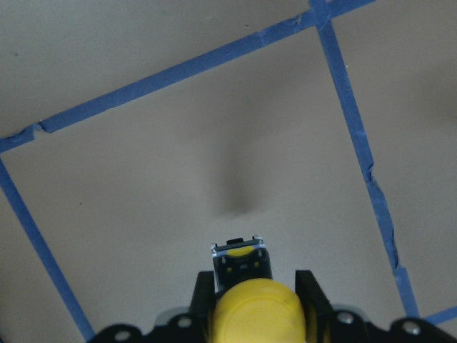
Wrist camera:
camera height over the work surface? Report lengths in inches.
It's 8.9in up.
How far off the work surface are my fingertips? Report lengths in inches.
The tips are 3.3in up.
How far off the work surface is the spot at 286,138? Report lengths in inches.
It's 0.0in up.
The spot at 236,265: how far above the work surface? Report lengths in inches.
Its height is 2.8in.
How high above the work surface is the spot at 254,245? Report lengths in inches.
Its height is 2.5in.
